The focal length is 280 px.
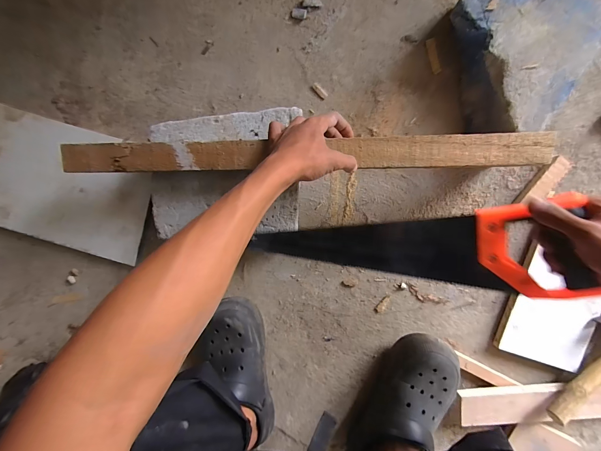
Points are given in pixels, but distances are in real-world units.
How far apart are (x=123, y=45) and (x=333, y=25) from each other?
1.281 ft

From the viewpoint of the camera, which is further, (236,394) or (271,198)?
(236,394)

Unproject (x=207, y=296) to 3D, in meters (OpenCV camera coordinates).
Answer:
(-0.073, 0.056, 0.221)

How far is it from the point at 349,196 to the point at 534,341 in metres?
0.407

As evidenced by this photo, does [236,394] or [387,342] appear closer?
[236,394]

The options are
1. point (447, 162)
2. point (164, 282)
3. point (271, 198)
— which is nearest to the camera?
point (164, 282)

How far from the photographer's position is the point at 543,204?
11.46 inches

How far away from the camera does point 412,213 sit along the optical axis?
0.499 m

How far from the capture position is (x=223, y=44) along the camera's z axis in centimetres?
50.6

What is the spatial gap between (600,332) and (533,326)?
0.110 metres

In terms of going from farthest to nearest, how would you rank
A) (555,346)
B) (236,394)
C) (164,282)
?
1. (555,346)
2. (236,394)
3. (164,282)

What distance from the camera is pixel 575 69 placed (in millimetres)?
396

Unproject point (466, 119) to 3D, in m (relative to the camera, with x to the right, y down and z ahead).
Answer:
(0.280, -0.180, 0.472)

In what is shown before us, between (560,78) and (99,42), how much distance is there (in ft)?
2.553

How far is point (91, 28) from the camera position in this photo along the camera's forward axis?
0.538 metres

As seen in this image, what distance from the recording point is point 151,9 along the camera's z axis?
50.9cm

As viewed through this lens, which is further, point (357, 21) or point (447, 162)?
point (357, 21)

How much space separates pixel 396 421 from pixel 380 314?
0.163 metres

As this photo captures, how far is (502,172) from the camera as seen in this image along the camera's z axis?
48.3 cm

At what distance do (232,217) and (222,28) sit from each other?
439 mm

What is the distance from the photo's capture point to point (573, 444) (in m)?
0.495

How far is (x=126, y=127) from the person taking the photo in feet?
1.748

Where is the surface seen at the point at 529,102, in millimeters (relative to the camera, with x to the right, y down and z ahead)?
(331, -178, 402)
